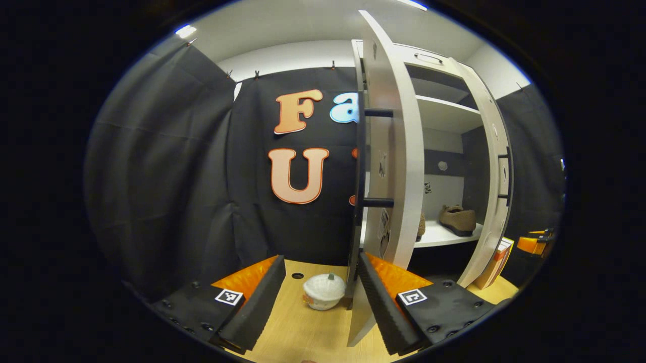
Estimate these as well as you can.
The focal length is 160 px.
Between the point at <385, 284> and the point at <192, 146>, the nearer to the camera turns out to be the point at <385, 284>.
The estimated depth of the point at <434, 151> from the camera is 57.7 centimeters.
The estimated depth of the point at <345, 170> from the camera is 82.8 centimeters.
